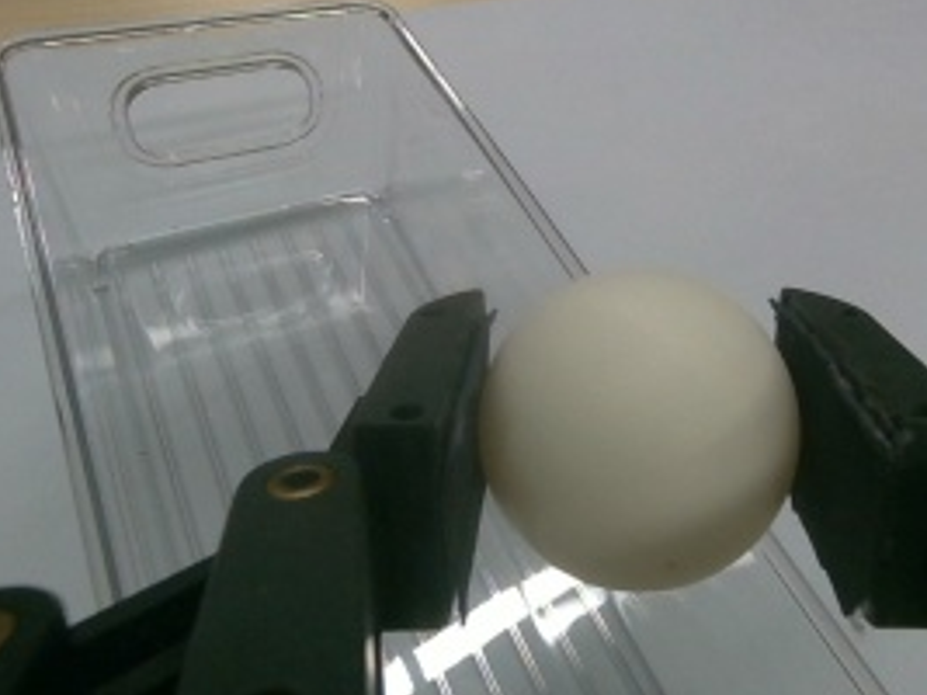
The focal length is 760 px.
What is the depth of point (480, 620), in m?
0.185
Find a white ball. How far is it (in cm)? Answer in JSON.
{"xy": [637, 429], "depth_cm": 6.9}
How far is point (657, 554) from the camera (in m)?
0.075
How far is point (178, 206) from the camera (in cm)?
23.9
